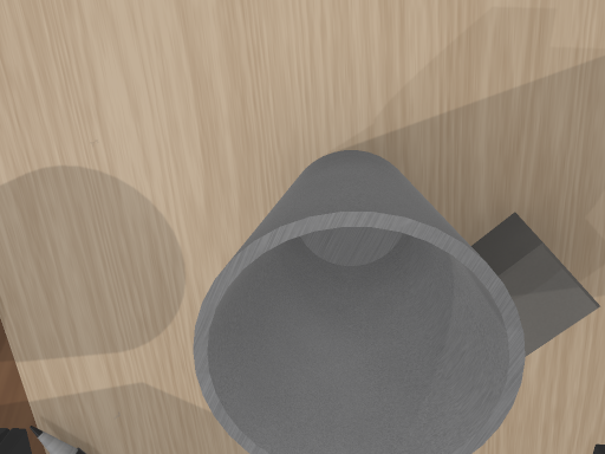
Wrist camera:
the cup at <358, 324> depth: 0.166 m
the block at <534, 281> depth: 0.165 m
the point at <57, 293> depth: 0.217 m
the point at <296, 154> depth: 0.187 m
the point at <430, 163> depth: 0.185 m
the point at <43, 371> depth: 0.232 m
